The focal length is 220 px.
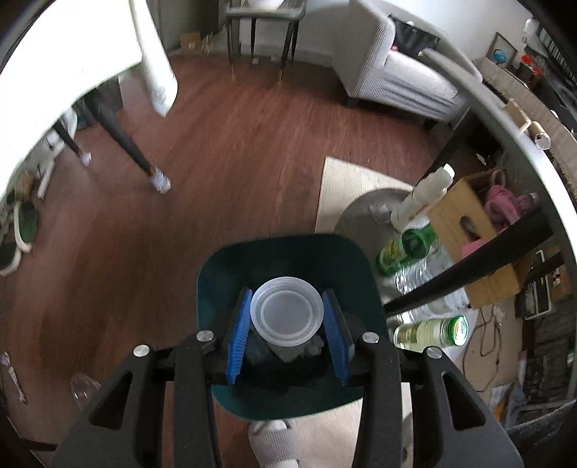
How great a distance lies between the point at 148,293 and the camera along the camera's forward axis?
48.4 centimetres

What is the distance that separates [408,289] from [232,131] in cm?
78.8

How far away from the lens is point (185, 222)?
1.917 ft

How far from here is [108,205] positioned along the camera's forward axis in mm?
574

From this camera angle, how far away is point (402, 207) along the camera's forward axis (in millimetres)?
452

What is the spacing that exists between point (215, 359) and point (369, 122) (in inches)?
44.35

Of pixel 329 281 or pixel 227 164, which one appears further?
pixel 227 164

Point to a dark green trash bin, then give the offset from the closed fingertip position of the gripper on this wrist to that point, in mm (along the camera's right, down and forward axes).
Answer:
[216, 273], offset (-95, 12, 156)

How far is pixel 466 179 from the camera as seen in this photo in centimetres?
18.0

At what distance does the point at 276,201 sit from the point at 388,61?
0.785 m

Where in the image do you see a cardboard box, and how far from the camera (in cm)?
(468, 230), 19.1 cm

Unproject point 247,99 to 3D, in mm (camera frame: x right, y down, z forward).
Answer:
(-188, -657, 891)

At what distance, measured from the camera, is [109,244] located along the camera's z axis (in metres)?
0.520

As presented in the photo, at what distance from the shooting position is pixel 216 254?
0.262m

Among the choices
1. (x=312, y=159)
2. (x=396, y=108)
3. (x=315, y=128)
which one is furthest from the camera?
(x=396, y=108)

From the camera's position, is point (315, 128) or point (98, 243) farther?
point (315, 128)

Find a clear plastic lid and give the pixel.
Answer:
(287, 311)

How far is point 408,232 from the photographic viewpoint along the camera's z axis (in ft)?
1.180

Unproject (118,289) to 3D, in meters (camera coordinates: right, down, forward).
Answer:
(-0.465, 0.141, 0.471)

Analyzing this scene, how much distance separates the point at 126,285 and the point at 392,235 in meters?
0.701
